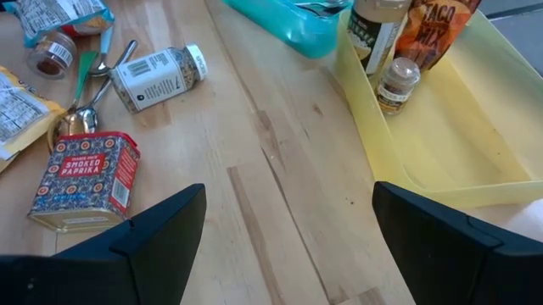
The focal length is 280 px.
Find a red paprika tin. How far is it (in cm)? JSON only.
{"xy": [84, 177], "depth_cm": 23.7}
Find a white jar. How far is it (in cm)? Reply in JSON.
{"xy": [156, 72], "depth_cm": 31.5}
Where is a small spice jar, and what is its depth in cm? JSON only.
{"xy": [398, 83], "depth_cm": 29.6}
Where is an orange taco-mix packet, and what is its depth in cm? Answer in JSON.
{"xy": [434, 24], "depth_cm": 33.8}
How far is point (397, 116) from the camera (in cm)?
33.8
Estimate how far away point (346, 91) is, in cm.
34.8
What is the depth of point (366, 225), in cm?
26.2
